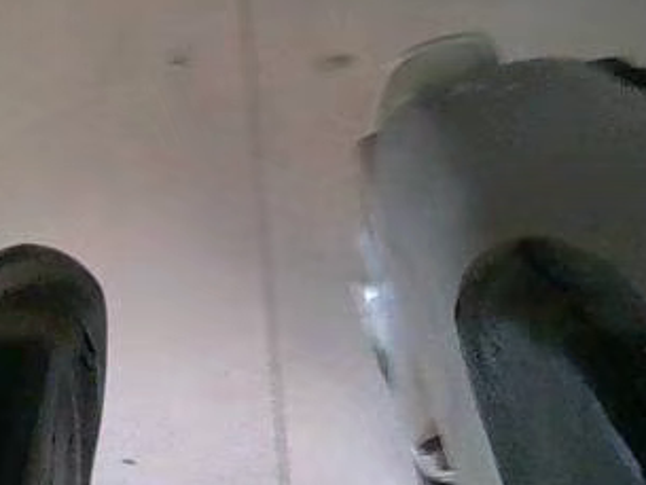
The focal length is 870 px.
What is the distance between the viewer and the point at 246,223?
1.694 feet

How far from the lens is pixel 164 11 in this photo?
1.600 feet

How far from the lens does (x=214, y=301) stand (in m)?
0.537

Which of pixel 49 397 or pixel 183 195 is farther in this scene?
pixel 183 195

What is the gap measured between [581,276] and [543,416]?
1.6 centimetres

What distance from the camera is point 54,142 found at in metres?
0.503

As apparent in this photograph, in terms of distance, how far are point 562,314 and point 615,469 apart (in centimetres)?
1.8

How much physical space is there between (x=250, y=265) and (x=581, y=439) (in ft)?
1.504

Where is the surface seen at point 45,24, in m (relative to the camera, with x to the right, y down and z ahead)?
(-0.162, -0.128, 0.491)

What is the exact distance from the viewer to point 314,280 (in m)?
0.532

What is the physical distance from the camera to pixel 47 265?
95 millimetres

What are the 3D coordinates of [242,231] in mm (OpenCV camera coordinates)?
(-49, -7, 519)

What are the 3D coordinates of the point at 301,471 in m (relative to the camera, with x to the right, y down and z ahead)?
(-0.015, 0.152, 0.574)

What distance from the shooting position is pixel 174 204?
51.3cm

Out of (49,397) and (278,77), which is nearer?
(49,397)

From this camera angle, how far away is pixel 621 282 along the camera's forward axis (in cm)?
9.2

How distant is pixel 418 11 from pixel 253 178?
132 millimetres

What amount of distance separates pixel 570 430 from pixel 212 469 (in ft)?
1.720

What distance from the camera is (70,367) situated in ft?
0.258
